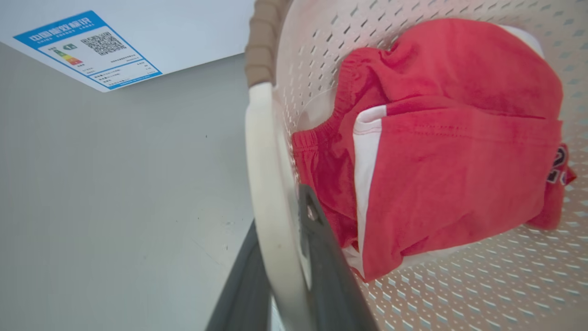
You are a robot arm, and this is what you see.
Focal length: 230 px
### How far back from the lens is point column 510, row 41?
178 millimetres

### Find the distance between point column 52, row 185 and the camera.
269 millimetres

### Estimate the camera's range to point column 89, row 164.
266 millimetres

